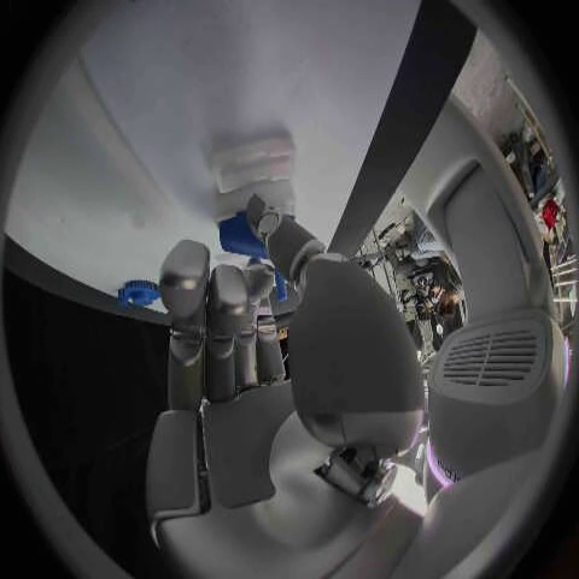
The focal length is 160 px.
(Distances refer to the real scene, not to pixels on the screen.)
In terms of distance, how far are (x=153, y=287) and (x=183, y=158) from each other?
0.199 metres

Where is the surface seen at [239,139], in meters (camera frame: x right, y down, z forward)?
(-0.030, -0.078, 0.086)

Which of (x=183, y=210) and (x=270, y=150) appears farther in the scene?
(x=183, y=210)

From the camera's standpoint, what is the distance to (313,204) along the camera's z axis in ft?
0.518

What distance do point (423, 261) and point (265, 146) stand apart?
2.714 m

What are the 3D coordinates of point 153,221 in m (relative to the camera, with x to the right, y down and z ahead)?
(-0.123, -0.051, 0.117)

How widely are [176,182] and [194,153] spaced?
0.027 m

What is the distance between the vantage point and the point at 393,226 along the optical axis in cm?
197.1

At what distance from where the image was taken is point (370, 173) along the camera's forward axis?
0.131 metres

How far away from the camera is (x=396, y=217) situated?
1833 mm

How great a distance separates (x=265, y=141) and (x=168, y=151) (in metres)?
0.066

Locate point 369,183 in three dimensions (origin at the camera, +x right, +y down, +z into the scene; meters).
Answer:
(0.089, -0.089, 0.143)

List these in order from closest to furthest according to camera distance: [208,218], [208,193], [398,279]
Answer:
[208,193], [208,218], [398,279]

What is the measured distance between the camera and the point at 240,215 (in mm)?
124

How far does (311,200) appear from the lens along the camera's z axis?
15.3cm

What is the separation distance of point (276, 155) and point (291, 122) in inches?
0.80

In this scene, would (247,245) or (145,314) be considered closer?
(247,245)

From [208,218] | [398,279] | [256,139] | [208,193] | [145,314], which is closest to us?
[256,139]

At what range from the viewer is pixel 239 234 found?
124 millimetres

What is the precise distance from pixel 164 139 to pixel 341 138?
0.402ft

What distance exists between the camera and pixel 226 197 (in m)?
0.121

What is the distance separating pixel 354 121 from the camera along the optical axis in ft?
0.279

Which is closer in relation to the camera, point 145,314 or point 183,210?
point 183,210
